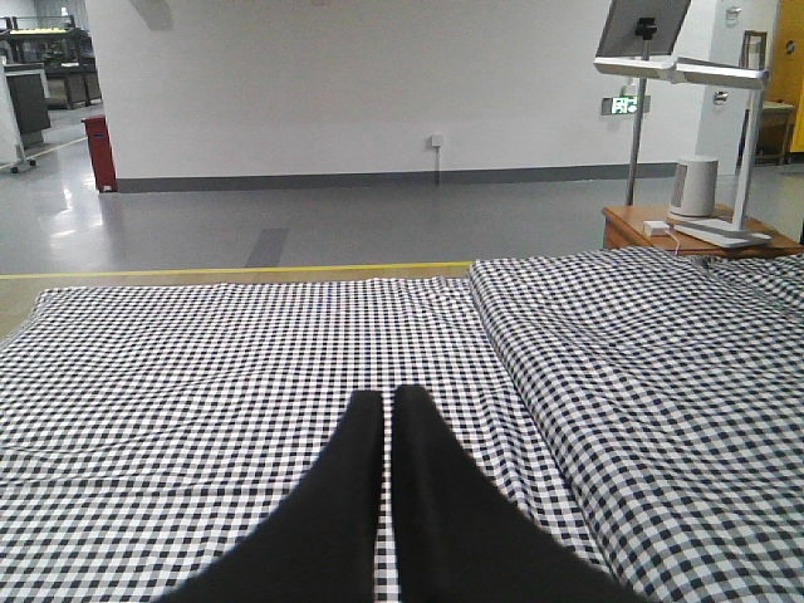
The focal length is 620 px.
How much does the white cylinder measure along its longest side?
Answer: 0.18m.
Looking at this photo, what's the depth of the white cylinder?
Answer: 1.81m.
